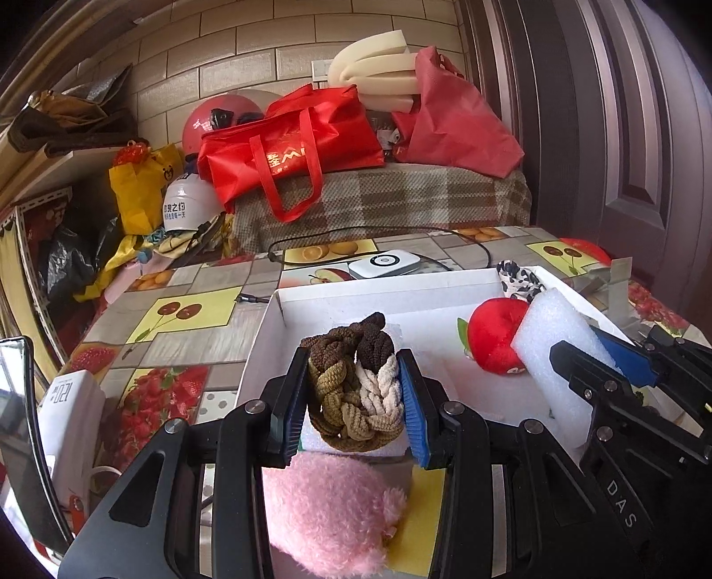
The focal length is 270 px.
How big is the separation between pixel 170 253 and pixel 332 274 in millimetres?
475

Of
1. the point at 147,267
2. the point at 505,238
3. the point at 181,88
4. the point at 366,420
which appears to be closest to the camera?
the point at 366,420

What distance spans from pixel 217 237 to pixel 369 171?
1.284 feet

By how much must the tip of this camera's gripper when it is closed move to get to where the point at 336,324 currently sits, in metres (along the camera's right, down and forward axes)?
(-0.015, -0.005, 0.124)

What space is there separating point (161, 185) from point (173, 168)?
73 mm

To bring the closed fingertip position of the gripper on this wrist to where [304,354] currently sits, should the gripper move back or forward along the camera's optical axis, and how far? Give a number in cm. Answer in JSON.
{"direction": "back", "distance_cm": 2.5}

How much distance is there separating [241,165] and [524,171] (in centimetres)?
70.2

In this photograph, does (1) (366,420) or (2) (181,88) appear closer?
(1) (366,420)

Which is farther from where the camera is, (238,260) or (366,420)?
(238,260)

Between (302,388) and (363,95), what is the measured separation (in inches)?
27.18

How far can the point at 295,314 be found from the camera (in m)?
0.248

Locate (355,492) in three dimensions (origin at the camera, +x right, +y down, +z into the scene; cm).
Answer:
(0.1, 8.2, 9.0)

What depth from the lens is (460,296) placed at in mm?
261

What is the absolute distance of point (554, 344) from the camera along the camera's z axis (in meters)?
0.111

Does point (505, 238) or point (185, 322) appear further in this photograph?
point (505, 238)

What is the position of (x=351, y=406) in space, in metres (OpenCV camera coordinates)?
(0.000, 0.040, 0.090)

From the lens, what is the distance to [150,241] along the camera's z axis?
0.595 meters

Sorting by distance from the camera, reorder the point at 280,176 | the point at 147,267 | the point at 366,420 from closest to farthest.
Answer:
the point at 366,420, the point at 280,176, the point at 147,267

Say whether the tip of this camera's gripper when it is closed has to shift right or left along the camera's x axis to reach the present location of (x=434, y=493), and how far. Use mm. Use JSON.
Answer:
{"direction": "right", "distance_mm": 37}

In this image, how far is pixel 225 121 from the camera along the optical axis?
0.518 metres

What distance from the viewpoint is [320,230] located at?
0.577 meters

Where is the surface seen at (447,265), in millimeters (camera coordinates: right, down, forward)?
(137, -38, 382)

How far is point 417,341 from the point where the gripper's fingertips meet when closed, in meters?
0.114

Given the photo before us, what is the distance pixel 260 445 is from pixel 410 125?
71.5 centimetres

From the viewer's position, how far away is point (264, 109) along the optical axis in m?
0.593

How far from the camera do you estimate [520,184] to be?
52.4cm

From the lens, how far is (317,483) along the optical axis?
0.093 meters
